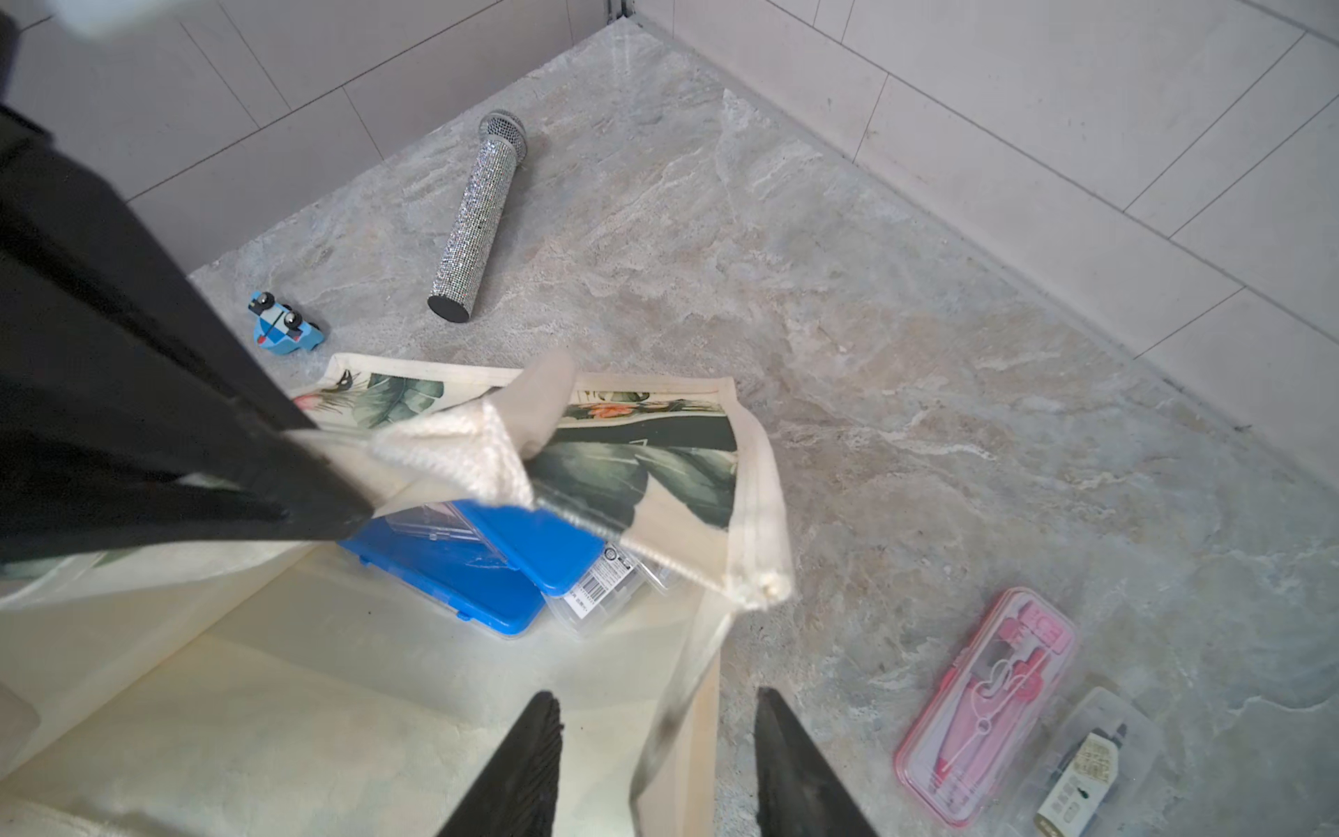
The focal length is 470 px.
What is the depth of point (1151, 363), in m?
0.421
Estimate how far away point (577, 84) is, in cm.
59.6
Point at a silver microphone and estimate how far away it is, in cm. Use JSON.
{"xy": [478, 218], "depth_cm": 46.8}
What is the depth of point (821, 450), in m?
0.401
